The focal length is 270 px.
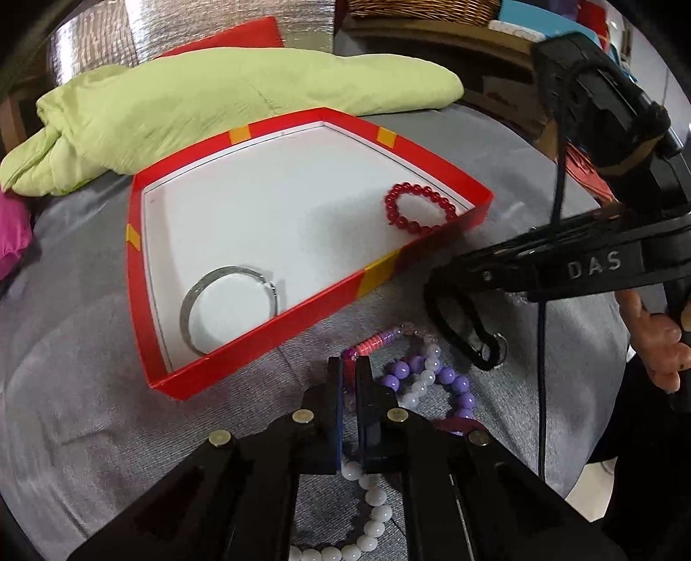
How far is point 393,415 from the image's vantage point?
78 mm

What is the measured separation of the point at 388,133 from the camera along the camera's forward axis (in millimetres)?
243

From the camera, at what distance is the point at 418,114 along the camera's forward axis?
1.303 feet

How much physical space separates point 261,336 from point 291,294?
1.63 inches

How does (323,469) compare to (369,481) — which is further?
(369,481)

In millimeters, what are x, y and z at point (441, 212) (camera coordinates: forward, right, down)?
(202, 79, -69)

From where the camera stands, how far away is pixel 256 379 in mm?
130

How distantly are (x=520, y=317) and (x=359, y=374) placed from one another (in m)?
0.13

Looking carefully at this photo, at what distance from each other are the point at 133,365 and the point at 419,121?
19.58 inches

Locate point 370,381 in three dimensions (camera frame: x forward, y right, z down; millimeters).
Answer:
(100, 10, 34)

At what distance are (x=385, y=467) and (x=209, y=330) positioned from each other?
12.3 cm

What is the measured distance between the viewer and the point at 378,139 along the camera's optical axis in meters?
0.26

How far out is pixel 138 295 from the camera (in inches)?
5.28

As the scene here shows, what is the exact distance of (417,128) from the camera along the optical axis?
342 mm

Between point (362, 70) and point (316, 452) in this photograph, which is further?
point (362, 70)

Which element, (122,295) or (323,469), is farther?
(122,295)

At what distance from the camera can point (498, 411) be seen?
0.397 ft

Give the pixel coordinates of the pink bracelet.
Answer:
[374, 343]
